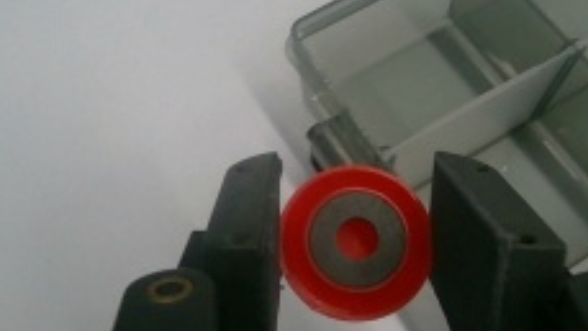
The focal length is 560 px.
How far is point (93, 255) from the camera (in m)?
0.179
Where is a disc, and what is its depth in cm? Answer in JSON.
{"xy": [355, 221], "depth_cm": 9.2}
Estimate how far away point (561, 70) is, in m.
0.156
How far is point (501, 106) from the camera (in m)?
0.158
